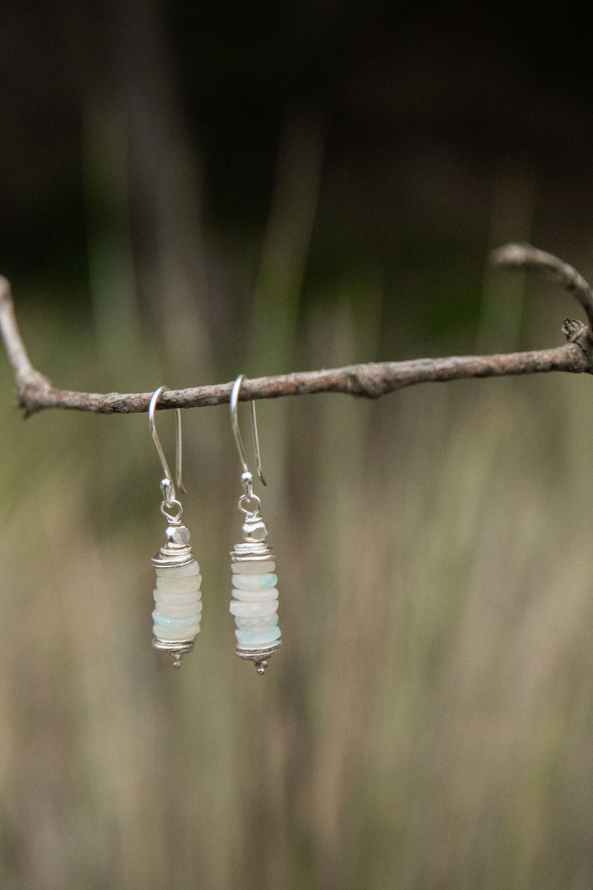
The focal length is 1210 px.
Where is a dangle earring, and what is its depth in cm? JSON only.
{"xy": [254, 564], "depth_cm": 18.6}
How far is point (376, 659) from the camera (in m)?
0.240
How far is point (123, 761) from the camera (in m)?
0.240
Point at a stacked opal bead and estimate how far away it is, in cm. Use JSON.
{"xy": [176, 596], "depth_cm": 18.8}
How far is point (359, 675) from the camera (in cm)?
23.7
